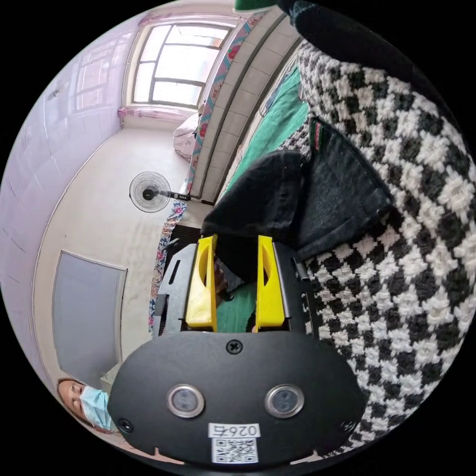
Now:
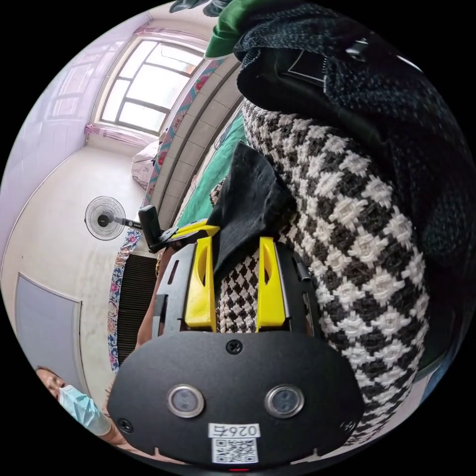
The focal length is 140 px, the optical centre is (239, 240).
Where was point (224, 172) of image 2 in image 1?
[275, 140]
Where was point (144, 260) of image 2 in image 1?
[190, 230]
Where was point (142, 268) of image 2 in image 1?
[187, 238]
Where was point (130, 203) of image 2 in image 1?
[174, 176]
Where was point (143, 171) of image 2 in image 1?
[185, 145]
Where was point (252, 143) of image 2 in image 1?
[319, 102]
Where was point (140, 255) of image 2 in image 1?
[185, 225]
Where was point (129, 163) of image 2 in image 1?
[170, 138]
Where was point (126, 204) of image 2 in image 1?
[170, 177]
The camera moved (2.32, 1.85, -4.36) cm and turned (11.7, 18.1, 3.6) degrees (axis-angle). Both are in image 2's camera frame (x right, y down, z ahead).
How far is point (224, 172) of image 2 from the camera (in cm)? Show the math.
Same point in image 1: (275, 140)
Lens distortion: too large to triangulate
Depth by eye ≈ 50.3 cm
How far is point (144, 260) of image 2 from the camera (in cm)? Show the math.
Same point in image 1: (190, 230)
Lens distortion: too large to triangulate
Depth by eye ≈ 158.6 cm
